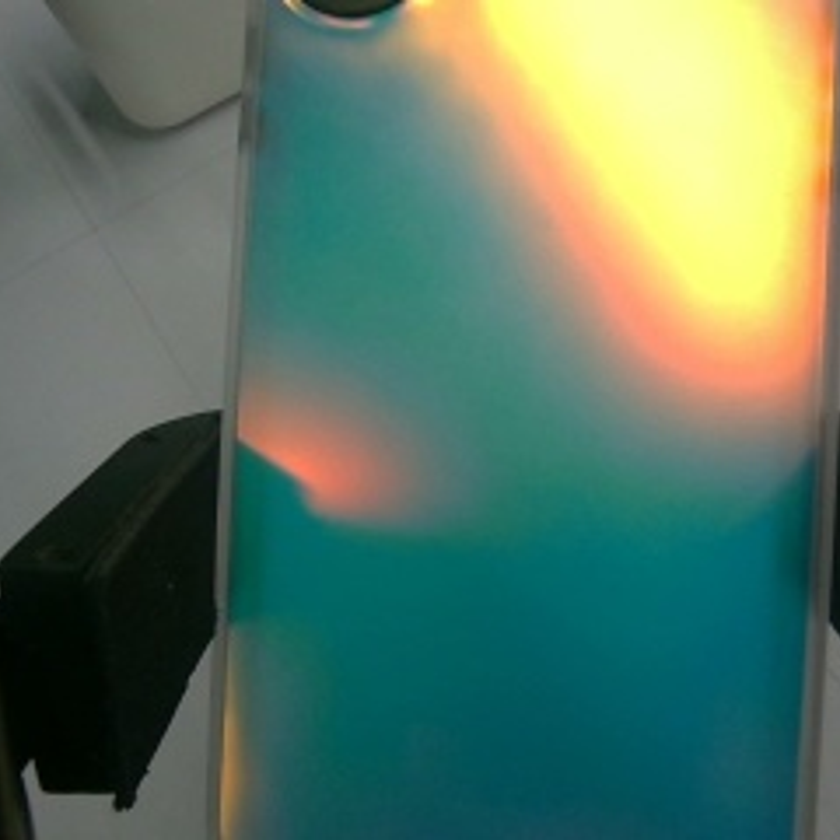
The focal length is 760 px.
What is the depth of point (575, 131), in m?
0.080
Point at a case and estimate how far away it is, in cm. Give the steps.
Position in the image: (530, 456)
Opposite edges: (225, 410), (834, 429)
Apparent size = √((834 - 225)² + (429 - 410)²) = 609 px
Real size ≈ 6.4 cm
Distance = focal length · real size / apparent size = 760 · 6.4 / 609 = 8.0 cm
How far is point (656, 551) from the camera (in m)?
0.079
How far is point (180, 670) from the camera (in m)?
0.076
